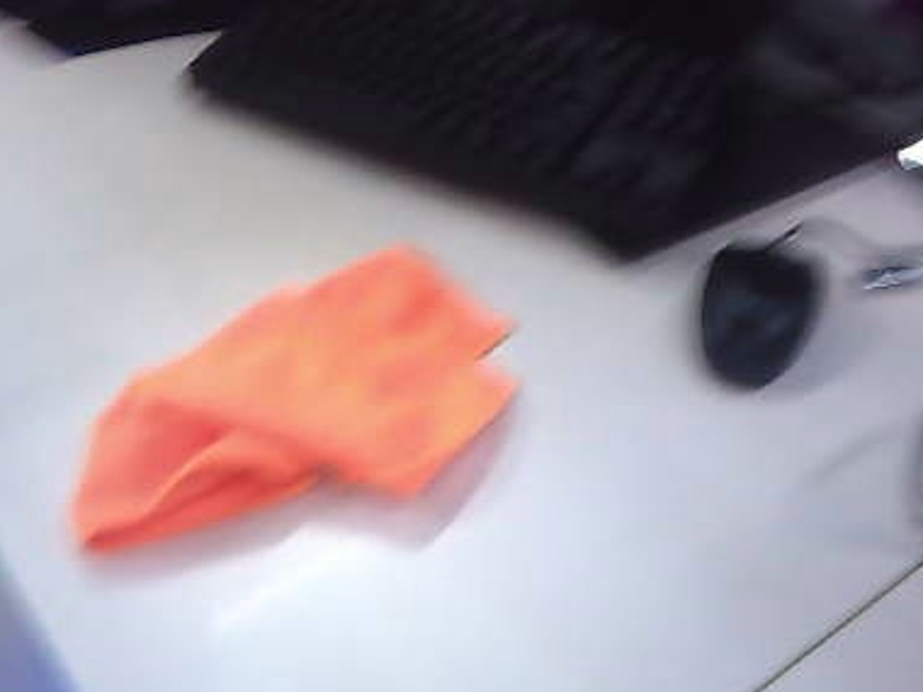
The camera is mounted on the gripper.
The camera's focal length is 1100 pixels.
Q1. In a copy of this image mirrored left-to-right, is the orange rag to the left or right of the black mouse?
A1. Right

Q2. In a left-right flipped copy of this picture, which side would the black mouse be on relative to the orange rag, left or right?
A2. Left

